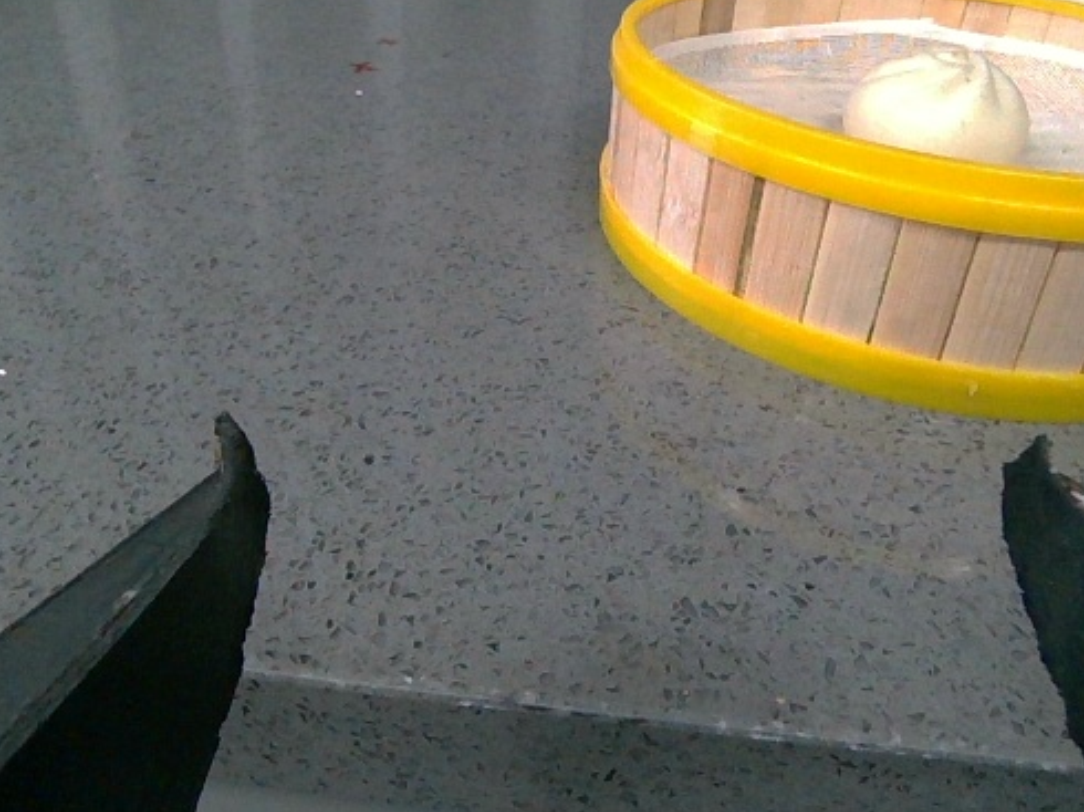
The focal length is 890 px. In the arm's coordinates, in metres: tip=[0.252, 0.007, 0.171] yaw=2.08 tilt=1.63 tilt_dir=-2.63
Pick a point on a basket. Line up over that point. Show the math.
Basket: pixel (903, 293)
Where the gripper would land: below the image
Offset right in the image ≈ 0.079 m
Offset up in the image ≈ 0.114 m
Image right, in the arm's axes = (cos(yaw), sin(yaw)) = (cos(2.08), sin(2.08)) = (-0.487, 0.873)
Image up, in the arm's axes = (-sin(yaw), cos(yaw)) = (-0.873, -0.487)
Move = offset right × image right + offset up × image up = 0.079 × (-0.487, 0.873) + 0.114 × (-0.873, -0.487) = (-0.138, 0.013) m
New position = tip + move = (0.252, 0.007) + (-0.138, 0.013) = (0.114, 0.020) m
Length of the move = √((-0.138)² + 0.013²) = 0.139 m
Lined up to begin with (within 0.02 m)? 0.139 ≥ 0.02, so no
